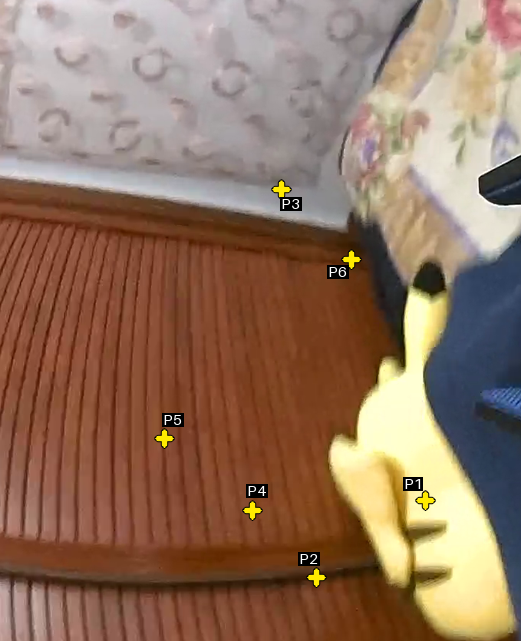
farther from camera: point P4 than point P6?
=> no
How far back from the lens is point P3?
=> About 2048 millimeters.
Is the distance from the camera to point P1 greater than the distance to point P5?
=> no
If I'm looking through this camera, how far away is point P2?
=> Point P2 sits about 603 millimeters away.
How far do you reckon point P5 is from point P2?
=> My estimate is 294 millimeters.
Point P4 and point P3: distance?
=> 1656 millimeters or so.
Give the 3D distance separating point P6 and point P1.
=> I'd say 714 millimeters.
